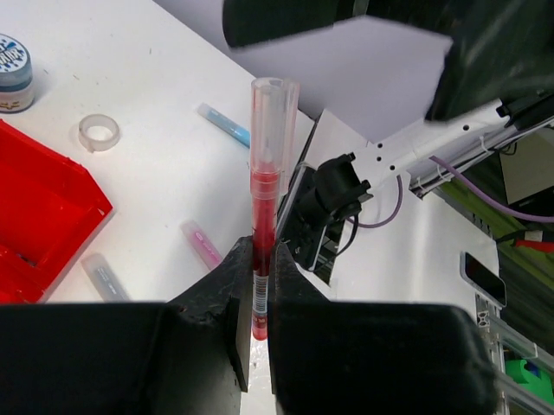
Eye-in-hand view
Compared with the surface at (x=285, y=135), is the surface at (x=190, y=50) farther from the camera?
yep
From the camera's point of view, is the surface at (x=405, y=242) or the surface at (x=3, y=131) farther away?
the surface at (x=405, y=242)
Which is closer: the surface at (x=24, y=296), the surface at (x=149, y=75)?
the surface at (x=24, y=296)
